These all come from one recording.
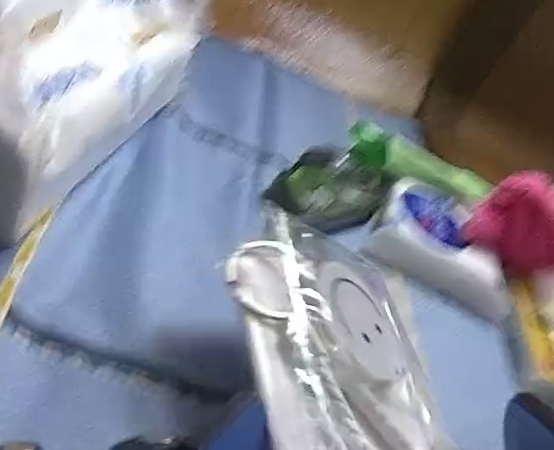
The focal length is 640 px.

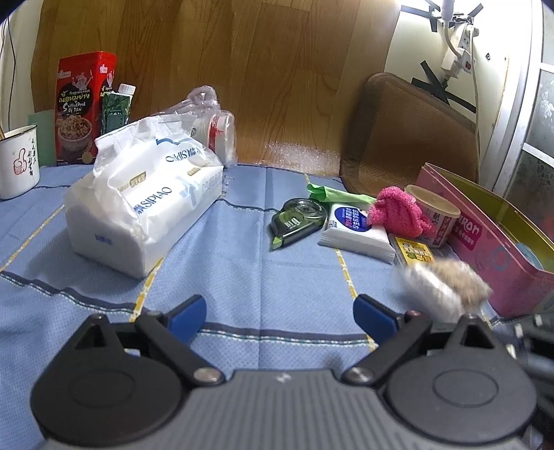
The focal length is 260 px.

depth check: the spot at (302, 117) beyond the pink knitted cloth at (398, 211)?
Yep.
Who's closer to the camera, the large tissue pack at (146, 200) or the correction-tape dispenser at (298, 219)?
large tissue pack
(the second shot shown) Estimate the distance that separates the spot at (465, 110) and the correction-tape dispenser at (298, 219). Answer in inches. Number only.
22.5
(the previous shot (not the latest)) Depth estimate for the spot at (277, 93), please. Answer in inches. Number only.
16.2
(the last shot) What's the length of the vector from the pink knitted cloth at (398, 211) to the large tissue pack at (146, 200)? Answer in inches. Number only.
9.7
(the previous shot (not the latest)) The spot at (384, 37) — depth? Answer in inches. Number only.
20.9
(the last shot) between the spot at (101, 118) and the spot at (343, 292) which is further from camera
spot at (101, 118)
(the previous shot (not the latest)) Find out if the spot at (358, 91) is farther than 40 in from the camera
Nope.
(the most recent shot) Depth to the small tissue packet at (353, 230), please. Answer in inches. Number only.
10.1
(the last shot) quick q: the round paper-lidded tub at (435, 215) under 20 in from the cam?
Yep.
